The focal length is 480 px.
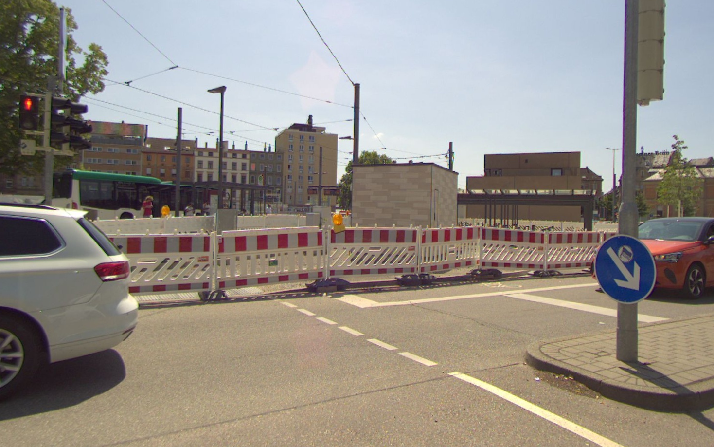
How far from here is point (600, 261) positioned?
15.4 ft

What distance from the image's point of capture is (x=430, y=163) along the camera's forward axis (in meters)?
15.2

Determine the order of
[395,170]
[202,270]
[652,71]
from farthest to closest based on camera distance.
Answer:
[395,170] → [202,270] → [652,71]

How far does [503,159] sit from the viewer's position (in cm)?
5051

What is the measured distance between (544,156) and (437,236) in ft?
139

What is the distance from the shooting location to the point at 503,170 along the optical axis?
50.5 meters

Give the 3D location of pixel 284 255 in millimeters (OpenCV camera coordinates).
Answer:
(-2264, 967, 14891)

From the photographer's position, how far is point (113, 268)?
389cm

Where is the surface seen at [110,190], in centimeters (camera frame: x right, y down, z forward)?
(-1419, -185, 2679)

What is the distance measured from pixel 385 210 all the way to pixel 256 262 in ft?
15.4

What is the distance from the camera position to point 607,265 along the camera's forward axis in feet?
15.2

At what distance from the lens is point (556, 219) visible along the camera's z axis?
1462 inches

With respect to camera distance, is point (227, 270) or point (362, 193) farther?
point (362, 193)

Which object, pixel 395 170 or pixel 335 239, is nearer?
pixel 335 239

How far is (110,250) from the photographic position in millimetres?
3940

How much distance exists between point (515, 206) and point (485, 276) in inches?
1263

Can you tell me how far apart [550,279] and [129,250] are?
942 centimetres

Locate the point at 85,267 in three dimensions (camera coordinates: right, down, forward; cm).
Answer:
(-219, 34, 377)

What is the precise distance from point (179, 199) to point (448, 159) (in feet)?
70.2

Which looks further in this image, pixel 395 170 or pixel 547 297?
pixel 395 170

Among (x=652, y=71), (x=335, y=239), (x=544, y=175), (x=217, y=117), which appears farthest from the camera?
(x=544, y=175)

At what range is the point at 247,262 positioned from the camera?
12.8m

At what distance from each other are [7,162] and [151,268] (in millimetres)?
49176
